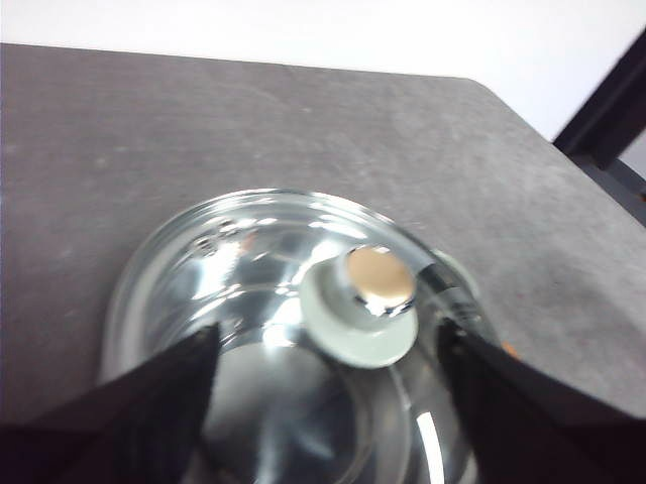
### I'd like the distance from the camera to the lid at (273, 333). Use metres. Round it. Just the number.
0.35

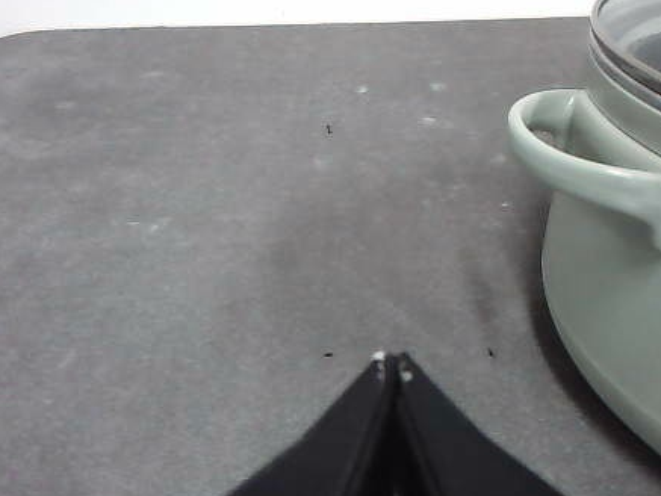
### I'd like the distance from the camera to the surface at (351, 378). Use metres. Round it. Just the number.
0.31

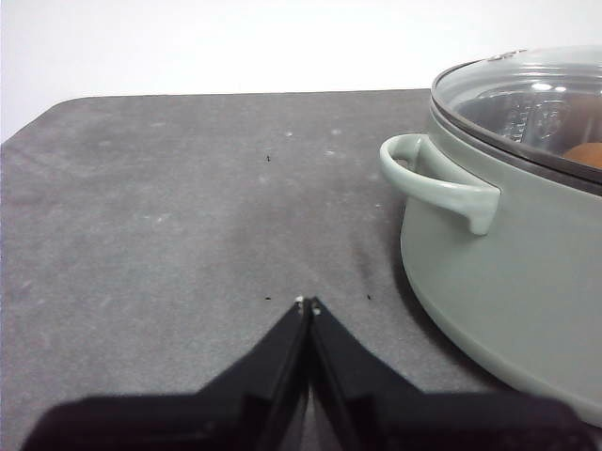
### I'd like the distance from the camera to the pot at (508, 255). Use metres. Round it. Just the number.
0.20

